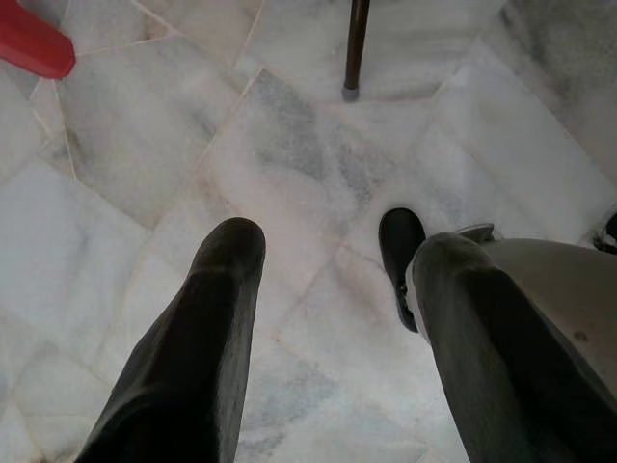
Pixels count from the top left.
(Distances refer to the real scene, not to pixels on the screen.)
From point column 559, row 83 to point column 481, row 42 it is 13.2cm.
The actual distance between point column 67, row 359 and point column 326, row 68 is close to 69.5cm.
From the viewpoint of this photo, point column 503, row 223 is 61.0cm away.
